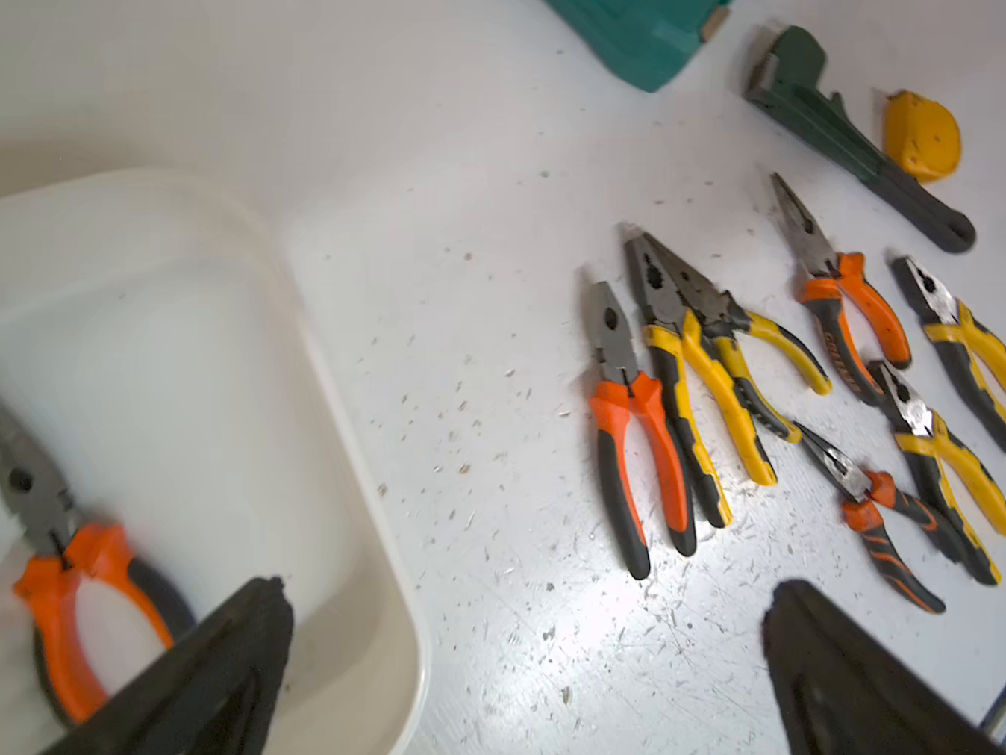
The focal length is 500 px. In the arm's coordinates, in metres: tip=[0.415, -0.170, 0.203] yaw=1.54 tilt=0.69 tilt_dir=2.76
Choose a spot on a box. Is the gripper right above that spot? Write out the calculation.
Box: pixel (219, 473)
Spot straight below the gripper: (434, 481)
Offset right in the image ≈ -0.103 m
Offset up in the image ≈ 0.007 m
Image right, in the arm's axes = (cos(yaw), sin(yaw)) = (cos(1.54), sin(1.54)) = (0.031, 1.000)
Image up, in the arm's axes = (-sin(yaw), cos(yaw)) = (-1.000, 0.031)
Move = offset right × image right + offset up × image up = -0.103 × (0.031, 1.000) + 0.007 × (-1.000, 0.031) = (-0.010, -0.103) m
Goal = tip + move = (0.415, -0.170) + (-0.010, -0.103) = (0.405, -0.273) m
Length of the move = √((-0.010)² + (-0.103)²) = 0.103 m
Lined up (within 0.02 m)? 0.103 ≥ 0.02, so no
